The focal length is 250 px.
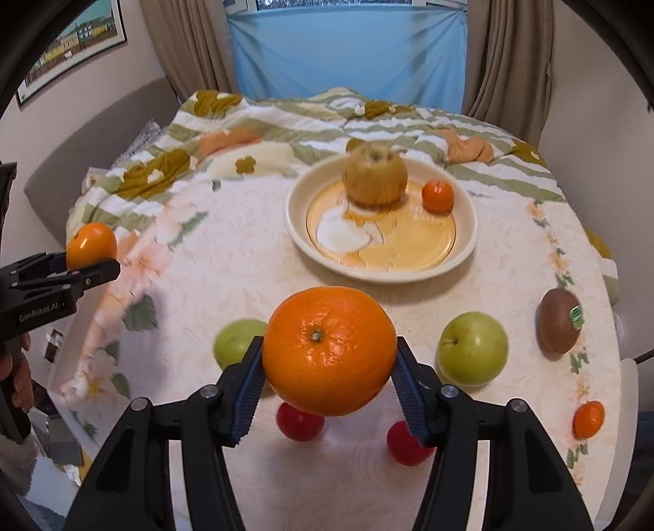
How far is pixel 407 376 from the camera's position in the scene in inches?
3.29

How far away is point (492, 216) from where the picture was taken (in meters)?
0.261

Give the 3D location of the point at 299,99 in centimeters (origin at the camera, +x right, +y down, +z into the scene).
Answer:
(-14.8, -94.5, 106.5)

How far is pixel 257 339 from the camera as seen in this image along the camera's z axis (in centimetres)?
10.5

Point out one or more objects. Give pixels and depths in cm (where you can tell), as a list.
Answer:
- small mandarin (589,418)
- cream plate (294,228): 22.6 cm
- blue sheet (348,53)
- pale floral cloth (229,278): 24.1 cm
- kiwi (558,324)
- yellow-brown pear (374,175): 23.3 cm

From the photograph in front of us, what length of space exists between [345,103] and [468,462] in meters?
1.169

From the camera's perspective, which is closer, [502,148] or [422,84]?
[502,148]

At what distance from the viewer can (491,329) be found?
140 millimetres

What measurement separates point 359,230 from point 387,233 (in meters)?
0.029

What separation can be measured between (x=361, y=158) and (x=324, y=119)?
29.76 inches

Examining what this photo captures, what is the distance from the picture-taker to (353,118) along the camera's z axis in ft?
2.888

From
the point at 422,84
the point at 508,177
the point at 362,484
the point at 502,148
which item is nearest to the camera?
the point at 362,484

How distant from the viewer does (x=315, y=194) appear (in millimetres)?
285

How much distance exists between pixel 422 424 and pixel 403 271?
170 mm

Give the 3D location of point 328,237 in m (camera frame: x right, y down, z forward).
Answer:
(0.001, -0.042, 0.251)

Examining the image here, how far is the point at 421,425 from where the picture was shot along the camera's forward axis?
64mm

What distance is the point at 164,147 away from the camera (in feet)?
2.598

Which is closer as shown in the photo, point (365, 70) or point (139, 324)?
point (139, 324)
